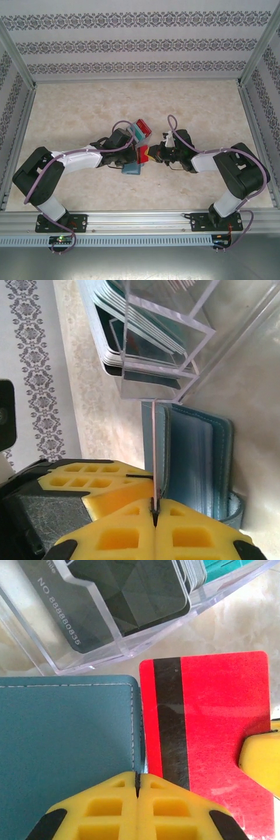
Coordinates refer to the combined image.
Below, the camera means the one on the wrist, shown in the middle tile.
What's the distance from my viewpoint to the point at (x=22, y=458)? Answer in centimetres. 67 centimetres.
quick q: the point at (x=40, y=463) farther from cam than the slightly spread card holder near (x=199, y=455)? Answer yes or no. Yes.
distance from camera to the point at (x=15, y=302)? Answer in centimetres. 63 centimetres.
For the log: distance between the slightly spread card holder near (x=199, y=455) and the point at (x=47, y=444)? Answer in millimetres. 621 millimetres.
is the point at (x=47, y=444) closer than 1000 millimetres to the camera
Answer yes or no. Yes.
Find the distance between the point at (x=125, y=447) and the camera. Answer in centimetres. 30 centimetres.
